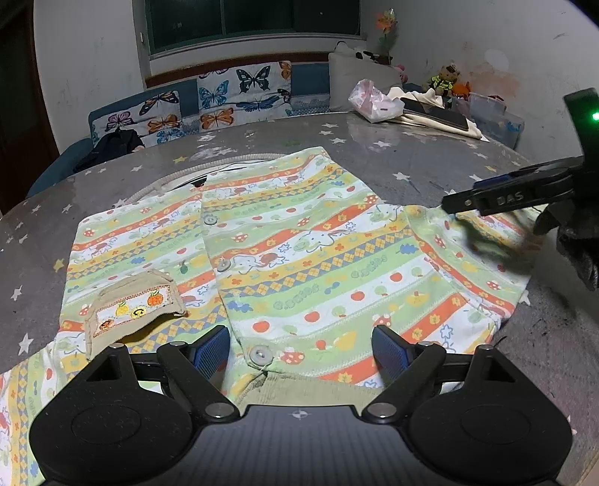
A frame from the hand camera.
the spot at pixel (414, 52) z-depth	165.8 centimeters
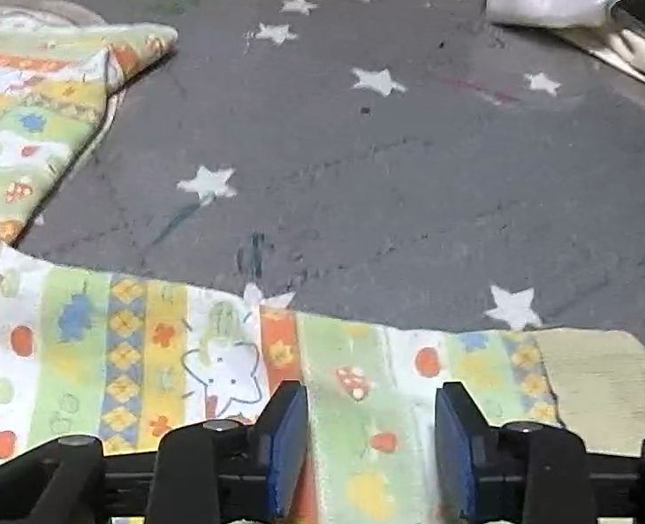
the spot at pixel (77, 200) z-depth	24.6 centimeters
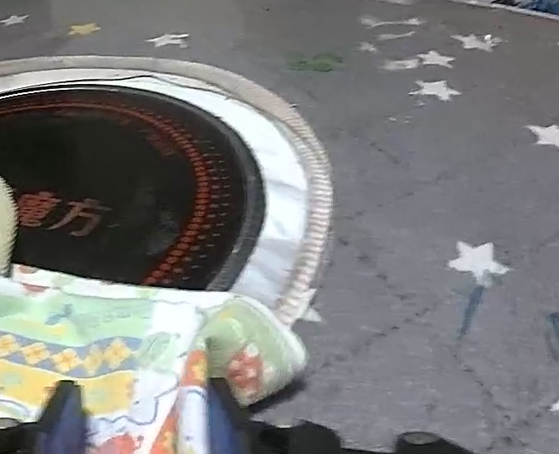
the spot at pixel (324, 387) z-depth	18.0 centimeters
